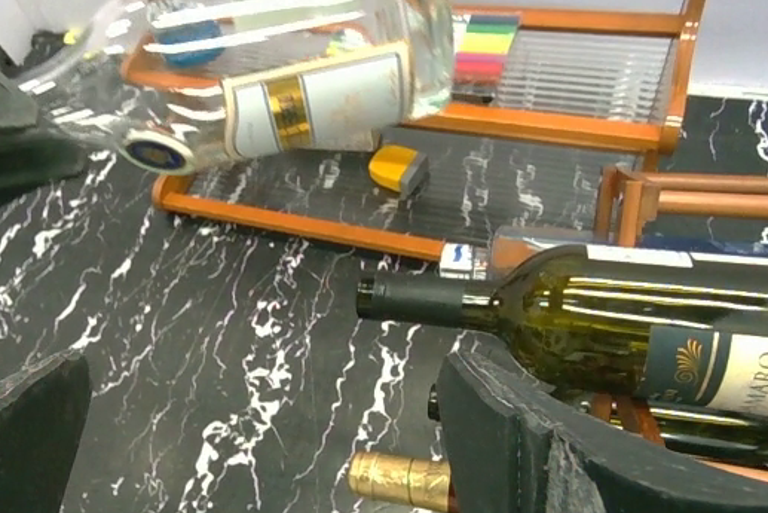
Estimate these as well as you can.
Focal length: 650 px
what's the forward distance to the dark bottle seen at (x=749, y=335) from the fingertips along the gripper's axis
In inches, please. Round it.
~3 in
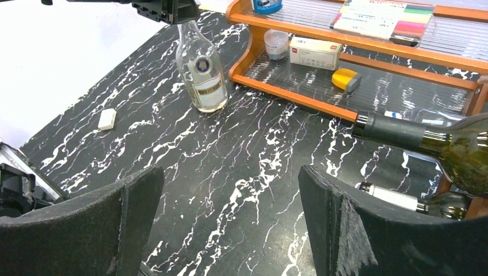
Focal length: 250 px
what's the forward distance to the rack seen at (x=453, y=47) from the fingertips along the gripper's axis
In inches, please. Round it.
~10 in
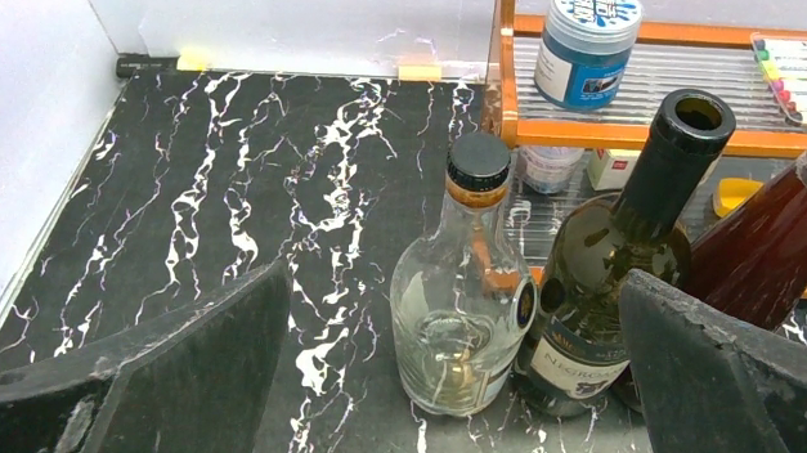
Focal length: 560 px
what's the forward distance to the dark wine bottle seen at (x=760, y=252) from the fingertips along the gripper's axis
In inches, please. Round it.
~3 in
